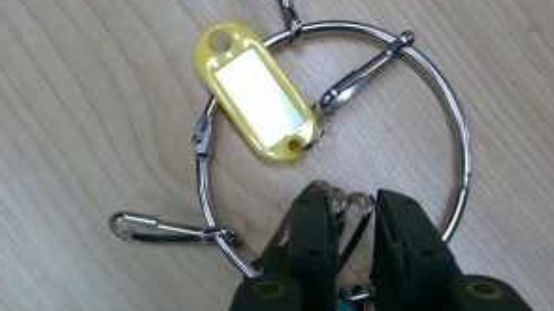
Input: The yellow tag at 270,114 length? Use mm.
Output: Around 50 mm.
